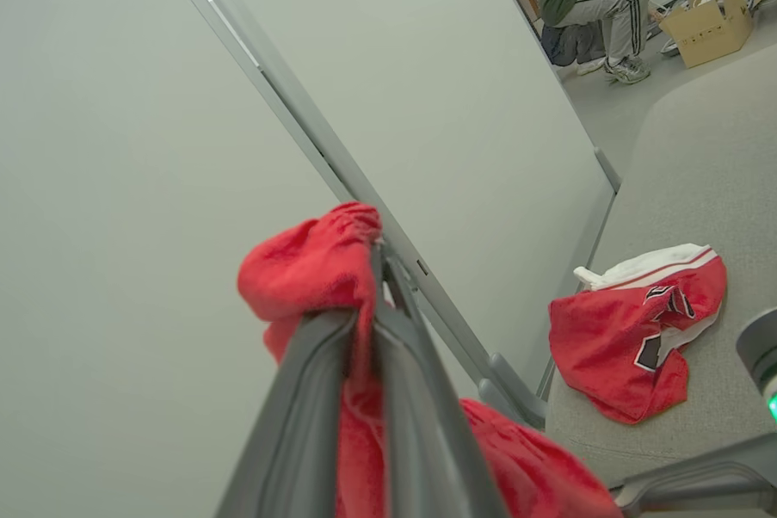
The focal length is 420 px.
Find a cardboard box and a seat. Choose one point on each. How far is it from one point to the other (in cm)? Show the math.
Cardboard box: at (709, 24), depth: about 194.8 cm
Seat: at (770, 151), depth: about 61.7 cm
Offset in the image plane: about 141.4 cm
Depth offset = 194.8 - 61.7 = 133.1 cm
Total distance = sqrt(offset in the image plane^2 + depth offset^2) = sqrt(141.4^2 + 133.1^2) = 194.2 cm
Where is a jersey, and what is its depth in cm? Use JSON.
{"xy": [632, 341], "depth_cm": 44.8}
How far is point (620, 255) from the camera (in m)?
0.68
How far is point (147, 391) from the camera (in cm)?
46.1
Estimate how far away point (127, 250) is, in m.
0.48
